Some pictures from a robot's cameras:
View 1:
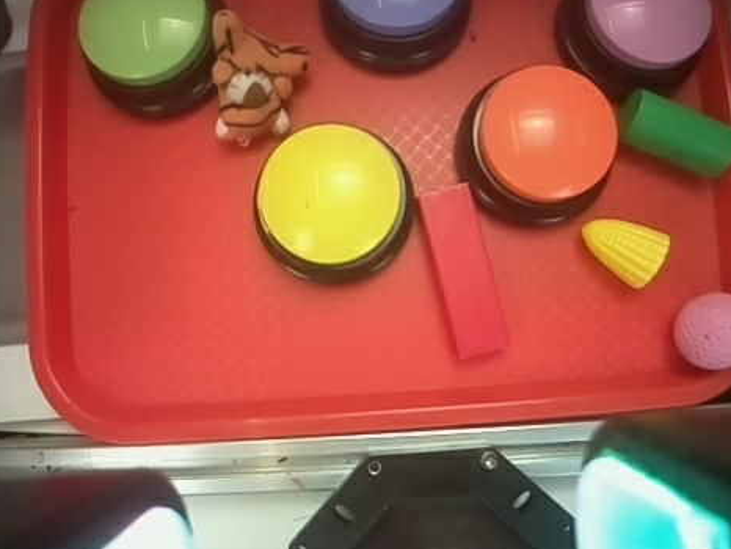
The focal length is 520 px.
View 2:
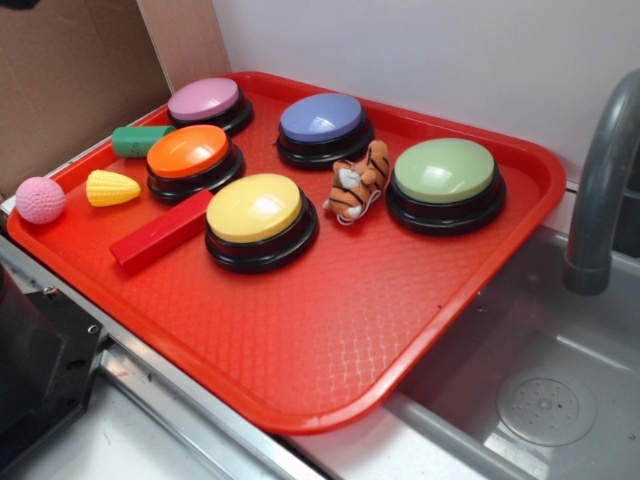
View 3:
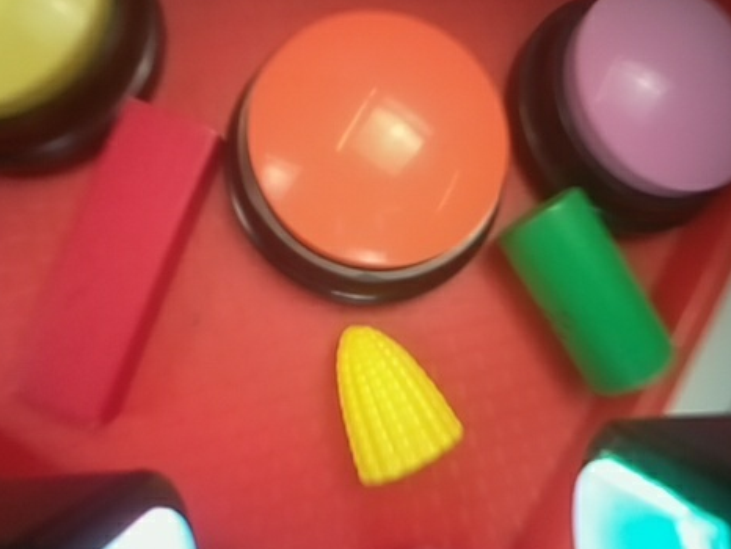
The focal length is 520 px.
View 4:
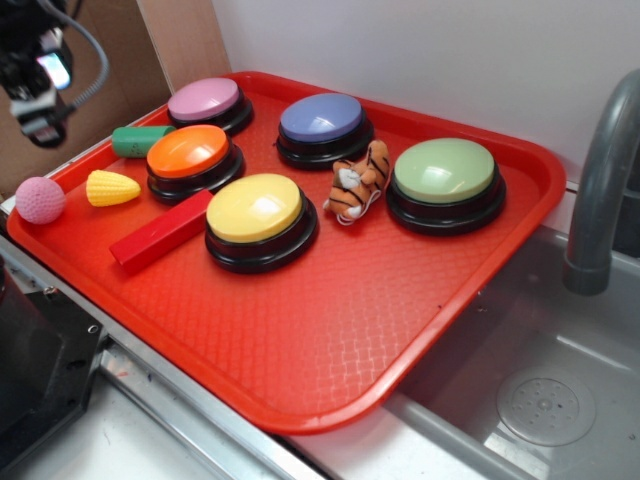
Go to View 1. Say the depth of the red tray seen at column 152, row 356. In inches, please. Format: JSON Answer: {"value_in": 11.6}
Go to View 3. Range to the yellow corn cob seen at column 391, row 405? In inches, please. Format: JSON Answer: {"value_in": 5.6}
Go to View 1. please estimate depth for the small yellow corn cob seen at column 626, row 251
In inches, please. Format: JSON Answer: {"value_in": 10.4}
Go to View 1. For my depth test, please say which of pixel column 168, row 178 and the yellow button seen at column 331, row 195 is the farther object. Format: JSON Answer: {"value": "pixel column 168, row 178"}
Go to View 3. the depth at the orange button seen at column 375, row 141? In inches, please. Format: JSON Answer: {"value_in": 5.5}
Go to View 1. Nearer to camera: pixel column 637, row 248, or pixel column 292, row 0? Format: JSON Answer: {"value": "pixel column 637, row 248"}
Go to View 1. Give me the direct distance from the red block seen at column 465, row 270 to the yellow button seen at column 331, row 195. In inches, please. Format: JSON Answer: {"value_in": 3.2}
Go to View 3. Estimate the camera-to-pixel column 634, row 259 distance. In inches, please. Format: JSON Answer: {"value_in": 7.3}
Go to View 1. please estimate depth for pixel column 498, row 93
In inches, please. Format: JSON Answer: {"value_in": 10.5}
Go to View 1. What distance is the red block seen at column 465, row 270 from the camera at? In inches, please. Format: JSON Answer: {"value_in": 11.0}
